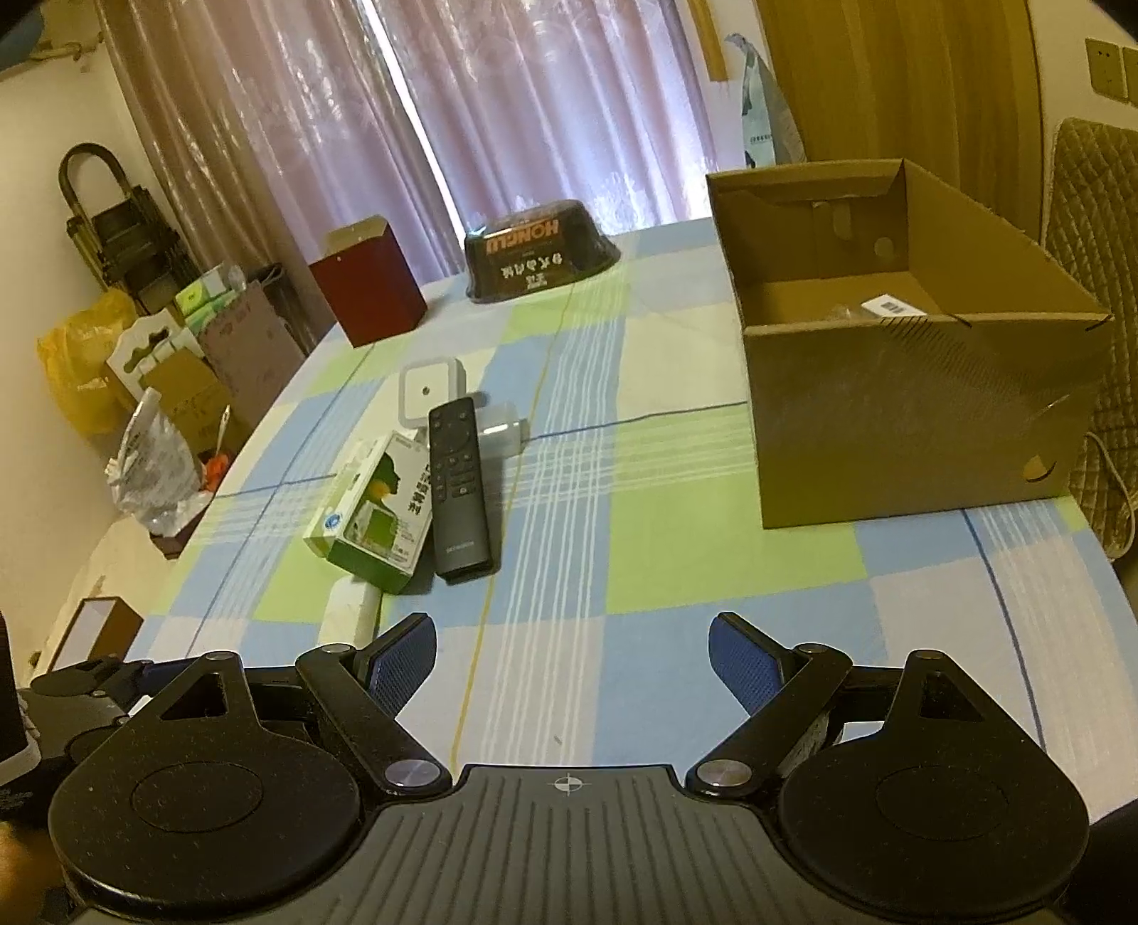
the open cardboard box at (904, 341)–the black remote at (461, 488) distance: 28.6 cm
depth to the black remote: 36.4 cm
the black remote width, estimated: 3.8 cm
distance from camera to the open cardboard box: 19.3 cm
